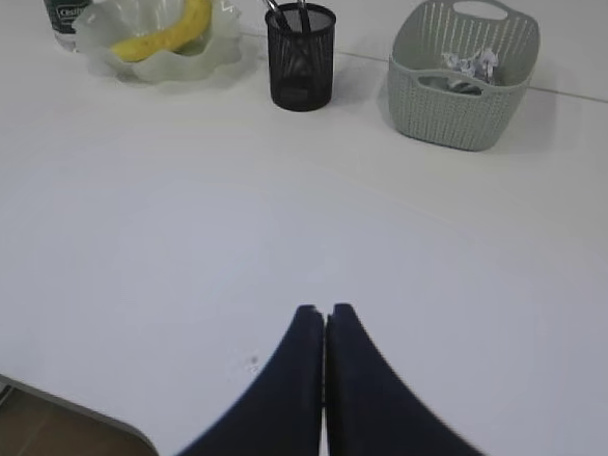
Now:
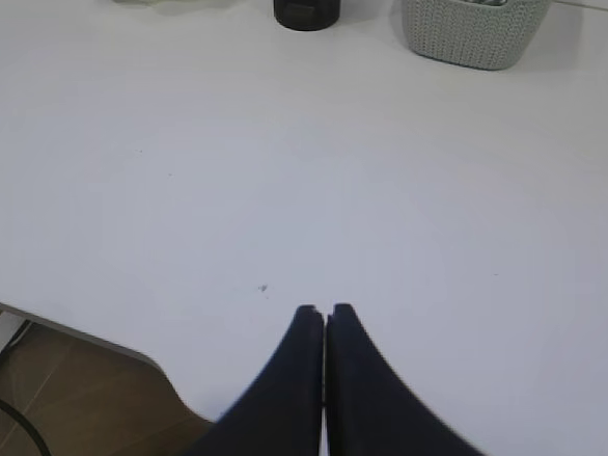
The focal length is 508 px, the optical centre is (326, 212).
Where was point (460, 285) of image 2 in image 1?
[445, 360]
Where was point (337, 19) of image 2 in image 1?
[329, 101]
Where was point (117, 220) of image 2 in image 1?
[115, 292]
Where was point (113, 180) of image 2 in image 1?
[112, 252]
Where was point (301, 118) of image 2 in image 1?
[294, 194]
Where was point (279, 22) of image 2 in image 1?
[276, 103]
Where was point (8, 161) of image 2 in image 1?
[11, 232]
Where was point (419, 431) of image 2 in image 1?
on the gripper
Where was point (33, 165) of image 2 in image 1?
[35, 237]
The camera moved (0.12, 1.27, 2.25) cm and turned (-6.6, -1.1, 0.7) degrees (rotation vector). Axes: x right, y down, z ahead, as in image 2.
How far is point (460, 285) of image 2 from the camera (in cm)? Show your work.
Match in image 1: (445, 360)
Lens distortion: small
Corrected for the turn = (445, 360) rotated by (6.6, 1.1, -0.7) degrees = (454, 297)
Parallax in y = 297 - 285 = 12 px
Pixels from centre = 297 - 212 = 85 px
Depth = (focal length · move down - pixels from centre · move ahead) / parallax = (508 · 1.27 - 85 · 2.25) / 12 = (645.16 - 191.25) / 12 = 453.91 / 12 = 37.8 cm
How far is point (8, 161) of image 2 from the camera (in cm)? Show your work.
Match in image 1: (11, 232)
Lens distortion: small
Corrected for the turn = (11, 232) rotated by (6.6, 1.1, -0.7) degrees = (24, 177)
Parallax in x = 24 - 8 = 16 px
Pixels from centre = 24 - 326 = -302 px
Depth = (focal length · move right - pixels from centre · move ahead) / parallax = (508 · 0.12 - (-302) · 2.25) / 16 = (60.96 - (-679.5)) / 16 = 740.46 / 16 = 46.3 cm
